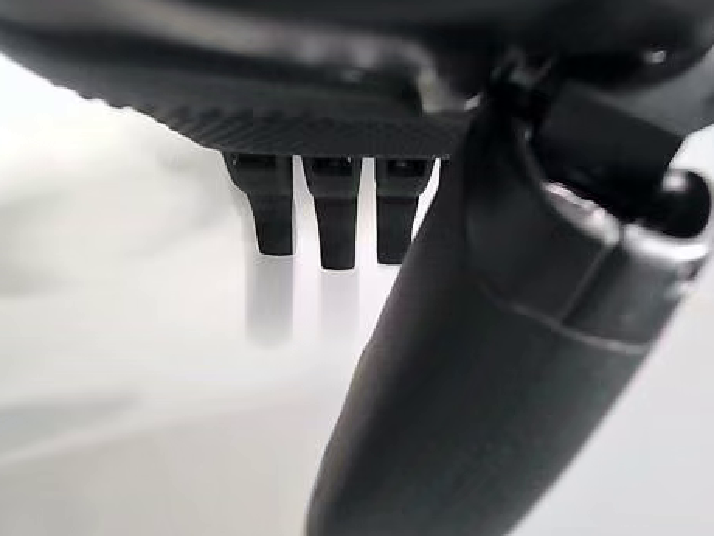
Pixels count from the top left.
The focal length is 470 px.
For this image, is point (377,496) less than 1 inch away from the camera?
No
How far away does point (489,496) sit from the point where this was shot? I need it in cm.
7.0 centimeters
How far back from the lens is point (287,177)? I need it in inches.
4.5 inches
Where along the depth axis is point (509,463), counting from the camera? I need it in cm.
6.6 centimeters
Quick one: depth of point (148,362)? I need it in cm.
20.8 centimeters
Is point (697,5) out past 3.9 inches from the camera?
No
